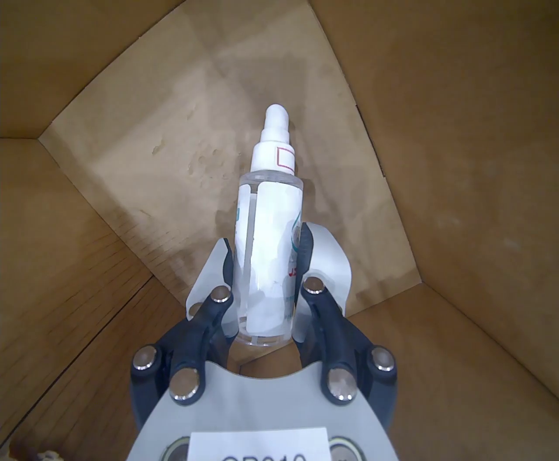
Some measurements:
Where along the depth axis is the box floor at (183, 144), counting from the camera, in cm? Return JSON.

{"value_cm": 16.2}

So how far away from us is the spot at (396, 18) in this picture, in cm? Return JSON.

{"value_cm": 8.0}

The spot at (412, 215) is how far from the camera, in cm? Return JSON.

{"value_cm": 16.4}

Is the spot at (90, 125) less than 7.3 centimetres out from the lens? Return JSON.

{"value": false}

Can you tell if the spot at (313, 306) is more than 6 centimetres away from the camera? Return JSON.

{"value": true}

